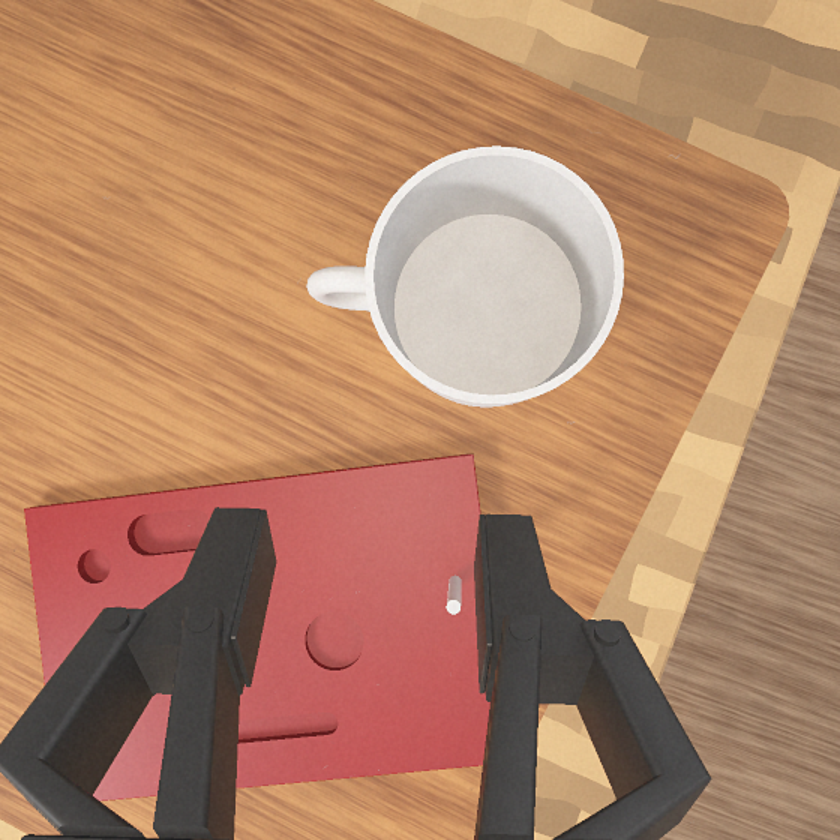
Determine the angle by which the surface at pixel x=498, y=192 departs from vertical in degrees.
0
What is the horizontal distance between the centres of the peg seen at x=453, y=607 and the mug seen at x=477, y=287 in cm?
12.7
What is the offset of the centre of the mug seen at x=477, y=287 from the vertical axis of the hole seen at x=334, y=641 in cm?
17.0
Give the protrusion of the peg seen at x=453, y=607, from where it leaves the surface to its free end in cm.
4.5
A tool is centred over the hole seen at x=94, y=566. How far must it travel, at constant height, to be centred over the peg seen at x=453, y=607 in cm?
17.1
